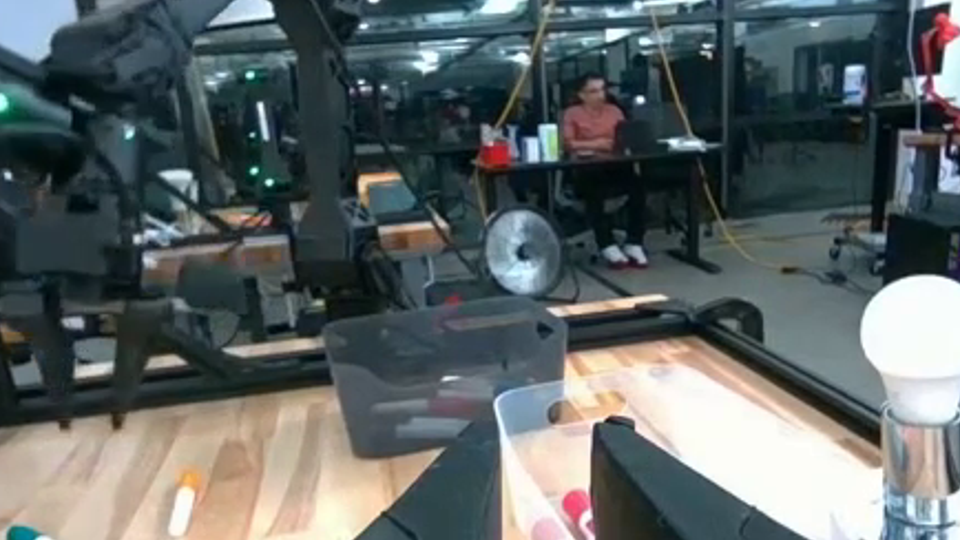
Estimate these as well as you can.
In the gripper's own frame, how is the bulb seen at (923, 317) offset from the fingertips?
20.6 centimeters to the right, 6.2 centimeters down, 24.3 centimeters forward
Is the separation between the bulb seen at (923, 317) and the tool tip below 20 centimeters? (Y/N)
N
